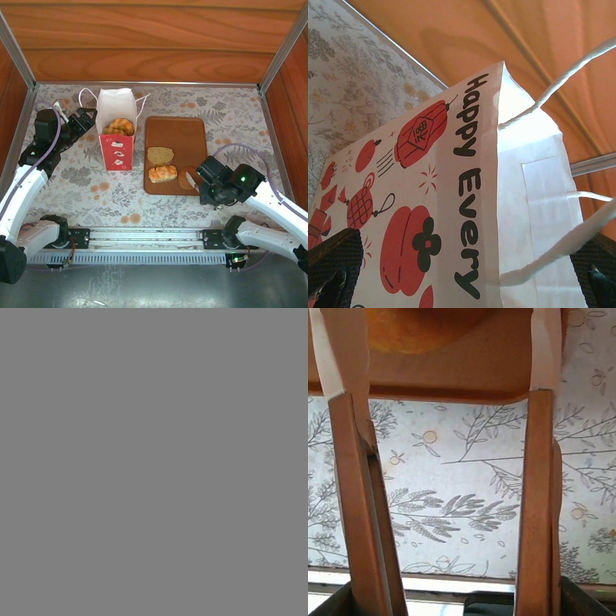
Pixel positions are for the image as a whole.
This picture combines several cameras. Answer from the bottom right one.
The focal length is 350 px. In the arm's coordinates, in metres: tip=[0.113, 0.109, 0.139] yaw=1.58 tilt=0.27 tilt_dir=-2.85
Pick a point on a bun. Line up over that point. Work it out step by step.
Bun: at (431, 312)
Going straight down, the gripper lands at: (471, 483)
Gap right in the picture ≈ -0.020 m
Gap up in the picture ≈ 0.099 m
Picture right, in the arm's axes = (cos(yaw), sin(yaw)) = (cos(1.58), sin(1.58)) = (-0.009, 1.000)
Picture up, in the arm's axes = (-sin(yaw), cos(yaw)) = (-1.000, -0.009)
Move = gap right × picture right + gap up × picture up = -0.020 × (-0.009, 1.000) + 0.099 × (-1.000, -0.009) = (-0.099, -0.021) m
New position = tip + move = (0.113, 0.109) + (-0.099, -0.021) = (0.014, 0.088) m
Distance to move = √((-0.099)² + (-0.021)²) = 0.101 m
Already lined up (within 0.02 m)? 0.101 ≥ 0.02, so no
